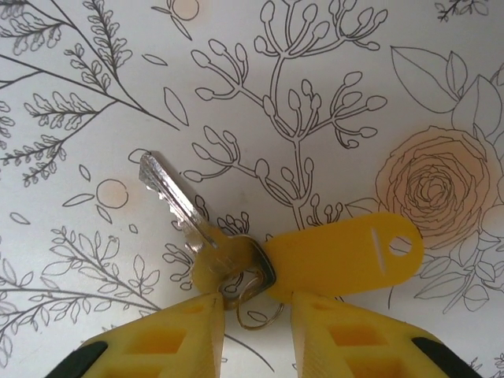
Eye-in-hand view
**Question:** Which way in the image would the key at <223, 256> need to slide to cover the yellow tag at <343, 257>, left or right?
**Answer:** Right

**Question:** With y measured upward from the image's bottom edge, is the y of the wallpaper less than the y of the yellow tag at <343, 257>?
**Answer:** No

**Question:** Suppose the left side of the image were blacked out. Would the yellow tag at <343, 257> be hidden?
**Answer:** No

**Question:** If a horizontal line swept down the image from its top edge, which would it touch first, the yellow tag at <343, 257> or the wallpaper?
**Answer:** The wallpaper

